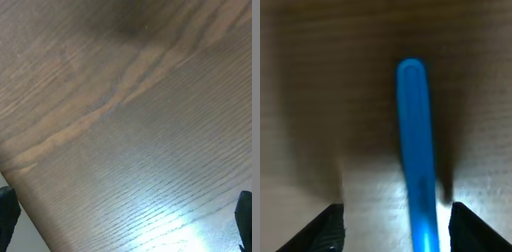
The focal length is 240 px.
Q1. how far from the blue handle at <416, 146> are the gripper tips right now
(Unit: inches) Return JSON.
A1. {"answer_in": 1.3}

